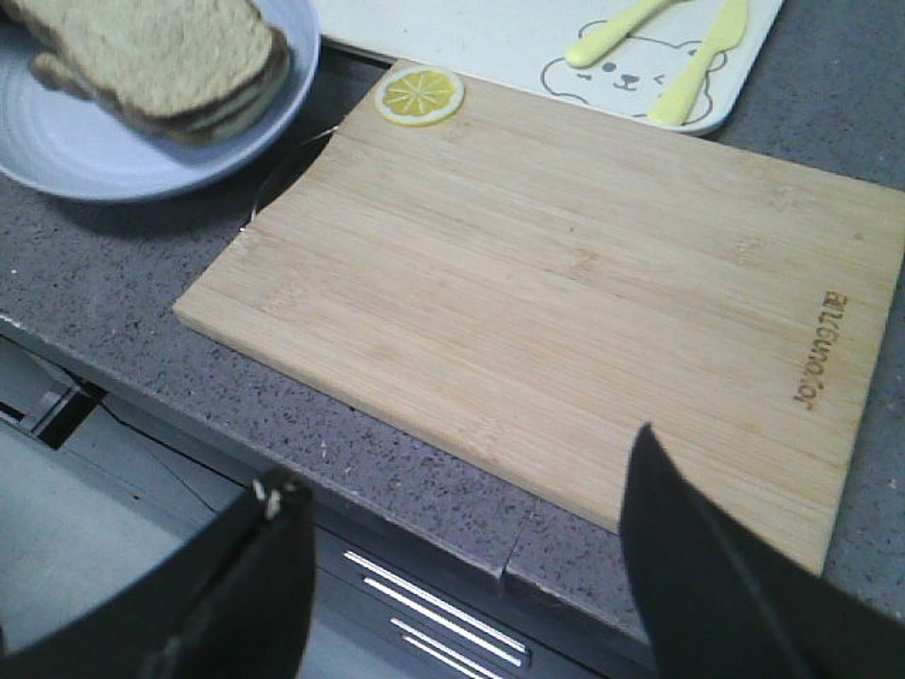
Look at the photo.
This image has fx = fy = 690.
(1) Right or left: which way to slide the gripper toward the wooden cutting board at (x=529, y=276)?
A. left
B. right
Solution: B
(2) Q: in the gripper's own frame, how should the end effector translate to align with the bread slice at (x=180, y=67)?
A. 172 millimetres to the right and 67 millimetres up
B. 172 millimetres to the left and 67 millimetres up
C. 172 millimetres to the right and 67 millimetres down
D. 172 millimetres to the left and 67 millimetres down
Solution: B
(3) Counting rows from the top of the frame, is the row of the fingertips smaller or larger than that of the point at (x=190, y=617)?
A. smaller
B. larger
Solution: A
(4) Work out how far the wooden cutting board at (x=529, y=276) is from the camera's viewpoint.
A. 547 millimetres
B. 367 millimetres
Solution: B
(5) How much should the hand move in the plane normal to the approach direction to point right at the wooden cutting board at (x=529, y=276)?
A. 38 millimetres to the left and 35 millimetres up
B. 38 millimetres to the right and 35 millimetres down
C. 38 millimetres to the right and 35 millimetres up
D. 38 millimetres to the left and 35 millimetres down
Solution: B
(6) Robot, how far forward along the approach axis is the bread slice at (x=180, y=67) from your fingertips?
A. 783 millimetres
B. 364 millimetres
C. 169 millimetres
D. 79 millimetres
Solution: B
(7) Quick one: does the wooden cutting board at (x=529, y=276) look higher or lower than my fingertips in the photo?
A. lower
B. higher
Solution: B
